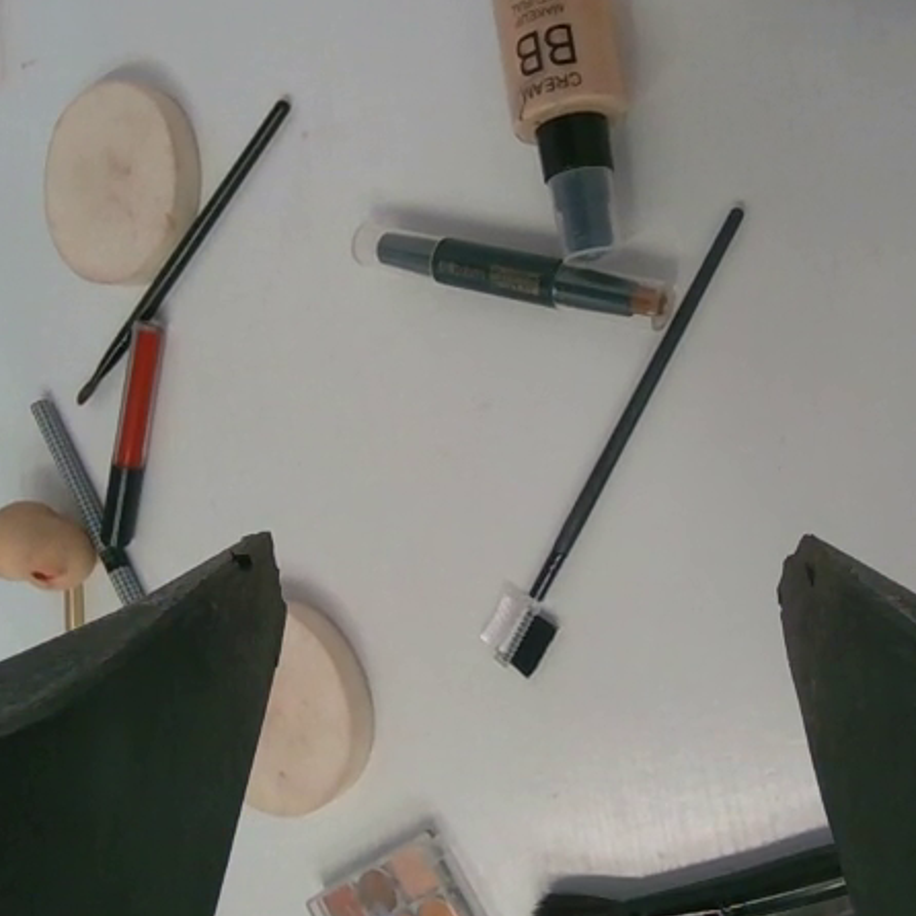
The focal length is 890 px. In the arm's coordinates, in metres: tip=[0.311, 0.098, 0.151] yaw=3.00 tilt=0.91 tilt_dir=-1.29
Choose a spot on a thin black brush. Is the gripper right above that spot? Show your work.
Thin black brush: at (797, 882)
Where the gripper would land: (748, 469)
Error right in the image ~ 0.022 m
Error up in the image ~ -0.125 m
Image right, in the arm's axes = (cos(yaw), sin(yaw)) = (cos(3.00), sin(3.00)) = (-0.990, 0.141)
Image up, in the arm's axes = (-sin(yaw), cos(yaw)) = (-0.141, -0.990)
Move = error right * image right + error up * image up = 0.022 * (-0.990, 0.141) + (-0.125) * (-0.141, -0.990) = (-0.004, 0.127) m
Goal = tip + move = (0.311, 0.098) + (-0.004, 0.127) = (0.307, 0.225) m
Distance to move = sqrt((-0.004)**2 + 0.127**2) = 0.127 m
Lined up (within 0.02 m)? 0.127 >= 0.02, so no
